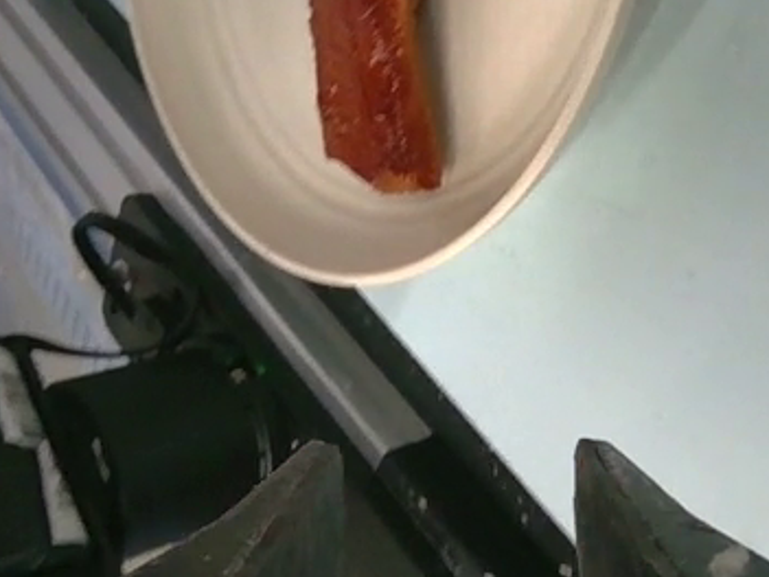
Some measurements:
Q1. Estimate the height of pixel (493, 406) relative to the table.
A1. 0 mm

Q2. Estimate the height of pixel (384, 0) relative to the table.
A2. 24 mm

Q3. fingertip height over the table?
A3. 82 mm

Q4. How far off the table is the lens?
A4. 181 mm

